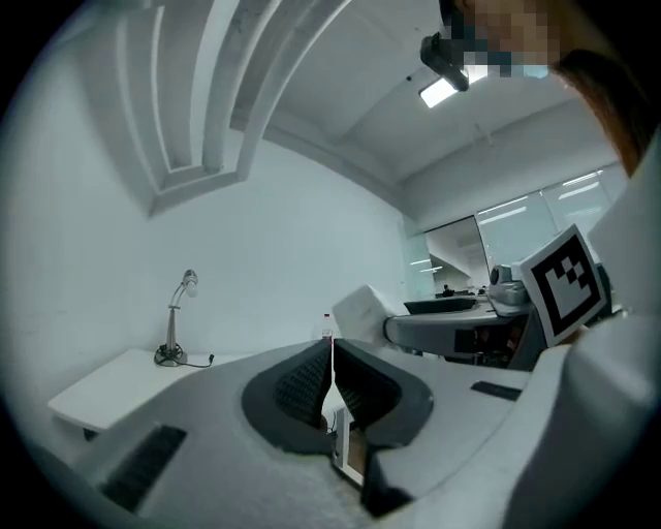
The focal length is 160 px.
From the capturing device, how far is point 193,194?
72.4 centimetres

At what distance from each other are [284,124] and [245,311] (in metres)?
1.97

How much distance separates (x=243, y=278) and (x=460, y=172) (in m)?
3.33

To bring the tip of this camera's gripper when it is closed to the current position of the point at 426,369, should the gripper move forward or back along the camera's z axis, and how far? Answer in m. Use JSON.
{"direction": "back", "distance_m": 0.051}

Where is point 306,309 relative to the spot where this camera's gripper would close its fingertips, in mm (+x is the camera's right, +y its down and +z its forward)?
(-179, 254, 907)

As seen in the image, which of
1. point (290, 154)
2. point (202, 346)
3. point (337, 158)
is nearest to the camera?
point (202, 346)

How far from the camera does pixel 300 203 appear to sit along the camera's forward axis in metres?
1.17

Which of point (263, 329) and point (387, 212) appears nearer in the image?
point (263, 329)

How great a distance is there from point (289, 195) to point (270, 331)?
97.0cm

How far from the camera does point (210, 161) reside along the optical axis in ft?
2.37

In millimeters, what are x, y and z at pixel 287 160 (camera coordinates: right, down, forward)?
(-383, -899, 1188)

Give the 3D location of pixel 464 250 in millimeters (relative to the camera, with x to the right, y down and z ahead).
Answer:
(3978, -399, 3857)

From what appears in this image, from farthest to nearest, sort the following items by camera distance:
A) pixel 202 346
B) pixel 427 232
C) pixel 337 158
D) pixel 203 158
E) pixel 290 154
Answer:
pixel 427 232 → pixel 337 158 → pixel 290 154 → pixel 203 158 → pixel 202 346

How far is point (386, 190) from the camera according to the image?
2.30 m

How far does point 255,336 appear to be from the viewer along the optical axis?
79.6 cm

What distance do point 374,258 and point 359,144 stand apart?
186.9cm

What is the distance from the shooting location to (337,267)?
4.099 feet

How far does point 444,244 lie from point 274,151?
428.4cm

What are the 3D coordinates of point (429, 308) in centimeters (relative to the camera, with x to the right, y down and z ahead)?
(12.5, 5.7, 17.7)

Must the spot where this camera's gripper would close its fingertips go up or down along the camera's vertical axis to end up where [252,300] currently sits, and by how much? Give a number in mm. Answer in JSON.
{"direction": "down", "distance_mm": 158}

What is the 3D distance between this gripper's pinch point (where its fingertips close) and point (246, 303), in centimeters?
87.5

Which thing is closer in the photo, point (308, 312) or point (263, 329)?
point (263, 329)

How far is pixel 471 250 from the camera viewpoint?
12.603 ft

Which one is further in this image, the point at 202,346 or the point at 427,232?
the point at 427,232

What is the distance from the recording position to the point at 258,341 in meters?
0.80

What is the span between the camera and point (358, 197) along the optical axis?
64.50 inches

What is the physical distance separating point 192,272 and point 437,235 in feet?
13.35
